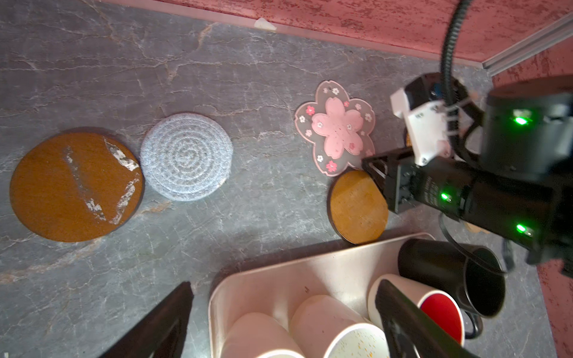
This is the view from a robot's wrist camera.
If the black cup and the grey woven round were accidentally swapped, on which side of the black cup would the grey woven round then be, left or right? Right
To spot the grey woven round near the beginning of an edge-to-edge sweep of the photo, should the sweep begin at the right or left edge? Left
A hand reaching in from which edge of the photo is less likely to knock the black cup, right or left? Left
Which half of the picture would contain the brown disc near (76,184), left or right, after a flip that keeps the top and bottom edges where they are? Right
